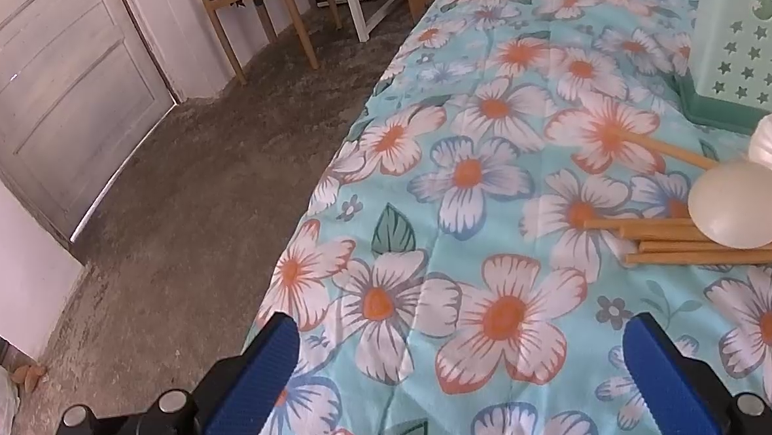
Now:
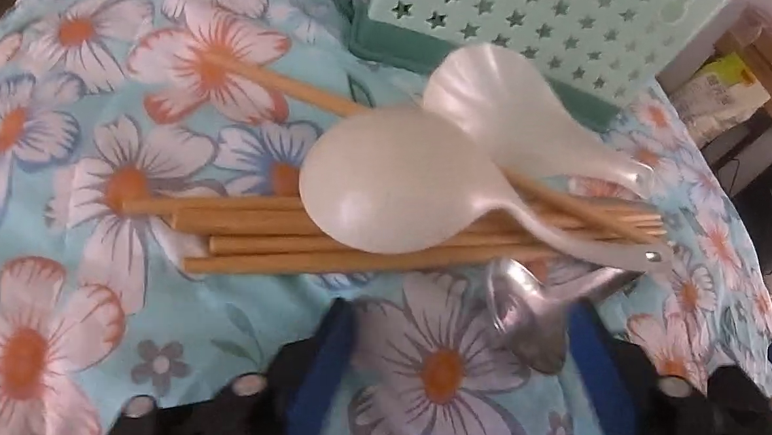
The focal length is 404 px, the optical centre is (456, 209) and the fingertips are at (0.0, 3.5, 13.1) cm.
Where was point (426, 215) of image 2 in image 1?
[760, 227]
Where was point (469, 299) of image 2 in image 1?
out of view
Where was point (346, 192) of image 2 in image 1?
[716, 215]
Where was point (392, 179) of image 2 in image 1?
[740, 207]
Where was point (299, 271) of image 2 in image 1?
[691, 262]
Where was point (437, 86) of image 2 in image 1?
[755, 145]
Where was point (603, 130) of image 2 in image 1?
out of view
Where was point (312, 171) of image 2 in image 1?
[695, 203]
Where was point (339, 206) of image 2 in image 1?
[712, 224]
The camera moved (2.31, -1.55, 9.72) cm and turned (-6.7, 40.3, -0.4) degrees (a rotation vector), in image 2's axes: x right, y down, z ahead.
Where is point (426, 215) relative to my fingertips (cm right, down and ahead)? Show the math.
Same point in image 1: (760, 227)
Lens distortion: too large to triangulate
Depth ≈ 11.8 cm
Right of the camera = (x - centre x) * depth / focal length = (426 - 456) * 11.8 / 404 = -0.9 cm
Down from the camera = (y - centre y) * depth / focal length = (215 - 209) * 11.8 / 404 = 0.2 cm
Offset = (right, down, depth) - fingertips = (-0.9, 0.2, 11.8) - (0.0, 3.5, 13.1) = (-0.9, -3.3, -1.3) cm
Between the fingers? no
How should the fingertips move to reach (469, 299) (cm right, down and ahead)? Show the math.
Same point in image 1: out of view, so can't triangulate
Depth ≈ 13.7 cm
Right of the camera = (x - centre x) * depth / focal length = (469 - 456) * 13.7 / 404 = 0.4 cm
Down from the camera = (y - centre y) * depth / focal length = (299 - 209) * 13.7 / 404 = 3.1 cm
Offset = (right, down, depth) - fingertips = (0.4, 3.1, 13.7) - (0.0, 3.5, 13.1) = (0.4, -0.4, 0.6) cm
Between the fingers? maybe
